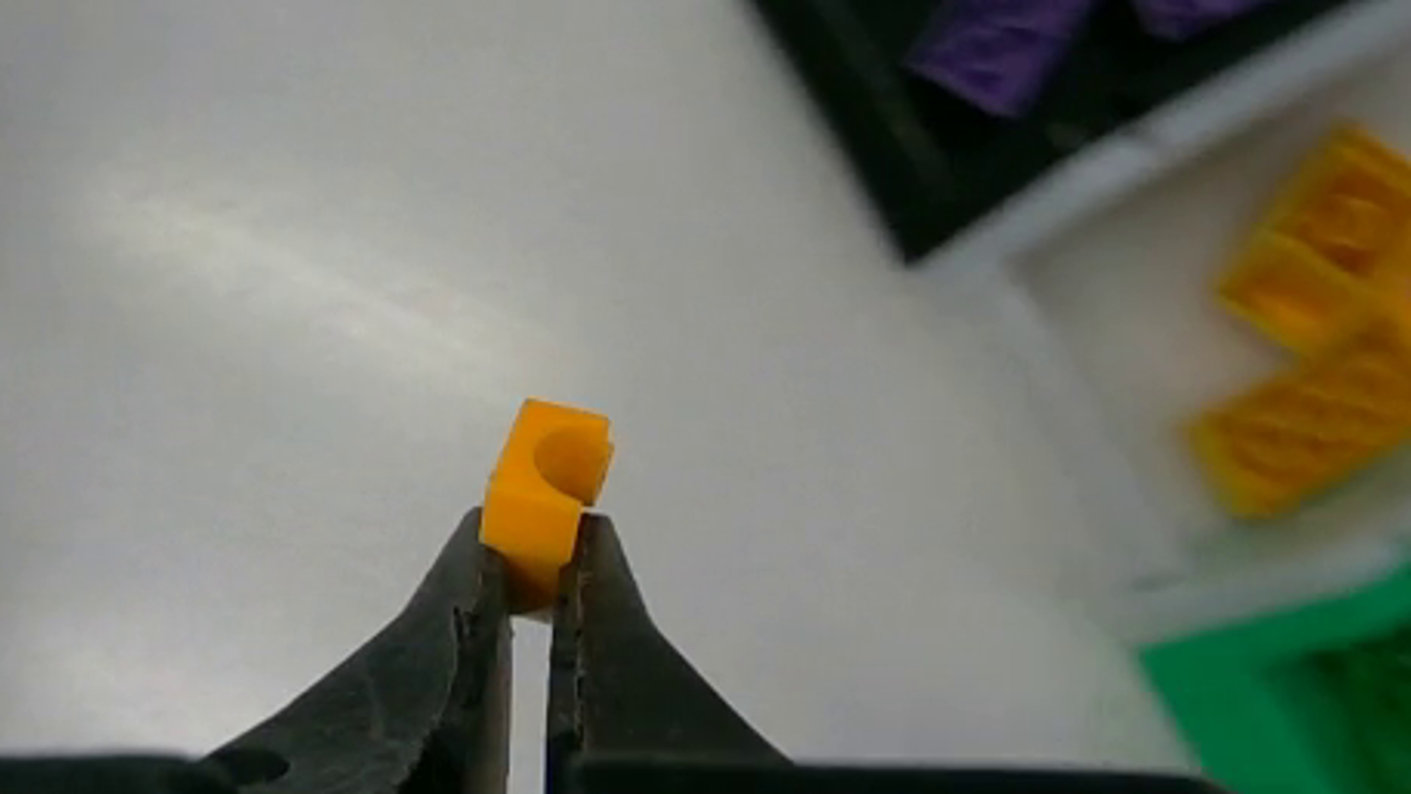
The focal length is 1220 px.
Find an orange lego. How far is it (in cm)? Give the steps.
Position in the image: (554, 455)
Endpoints: (489, 484), (577, 519)
Size in pixels = √((577 - 489)² + (519 - 484)²) = 95 px
Physical size ≈ 1.1 cm
Distance from the camera = focal length × physical size / size in pixels = 1220 × 1.1 / 95 = 14.1 cm
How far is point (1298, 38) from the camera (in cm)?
30.0
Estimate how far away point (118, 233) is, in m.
0.407
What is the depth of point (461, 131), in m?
0.399
